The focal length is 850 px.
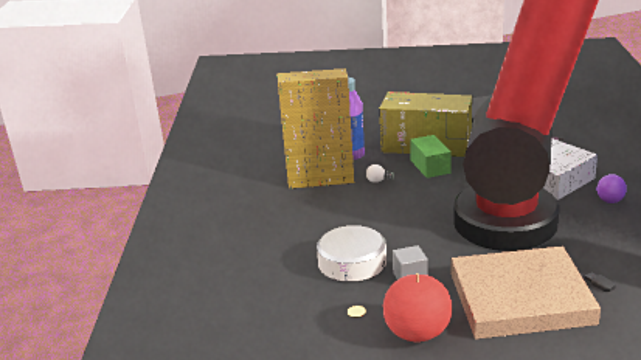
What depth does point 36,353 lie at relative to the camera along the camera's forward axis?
7.528 ft

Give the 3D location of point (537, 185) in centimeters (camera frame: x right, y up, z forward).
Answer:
(26.6, -0.6, 101.8)

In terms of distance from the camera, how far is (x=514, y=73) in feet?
3.247

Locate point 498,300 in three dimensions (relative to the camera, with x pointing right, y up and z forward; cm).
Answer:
(20.0, -13.4, 92.9)

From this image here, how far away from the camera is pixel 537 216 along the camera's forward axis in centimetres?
106.4

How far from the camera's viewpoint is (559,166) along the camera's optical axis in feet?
3.846

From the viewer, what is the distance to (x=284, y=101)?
119.2cm

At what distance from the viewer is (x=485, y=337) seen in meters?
0.908

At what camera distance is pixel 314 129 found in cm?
121.4

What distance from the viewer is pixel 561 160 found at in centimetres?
118.9

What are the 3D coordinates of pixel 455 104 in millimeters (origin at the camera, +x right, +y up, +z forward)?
(209, 116, 1303)

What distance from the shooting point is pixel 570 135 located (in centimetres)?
135.4
